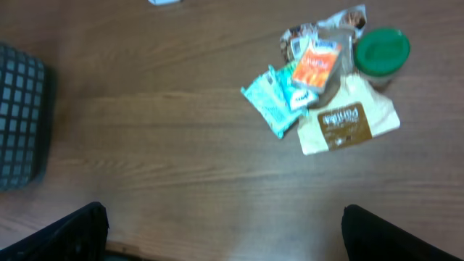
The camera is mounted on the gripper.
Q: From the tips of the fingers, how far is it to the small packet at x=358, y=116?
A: 0.333 m
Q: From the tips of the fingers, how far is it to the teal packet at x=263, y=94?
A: 0.362 m
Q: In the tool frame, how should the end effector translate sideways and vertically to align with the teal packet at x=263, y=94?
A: 0.060 m to the right, then 0.051 m down
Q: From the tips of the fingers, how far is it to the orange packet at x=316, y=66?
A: 0.311 m
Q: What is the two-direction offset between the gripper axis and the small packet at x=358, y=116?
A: 0.195 m to the right, then 0.059 m down
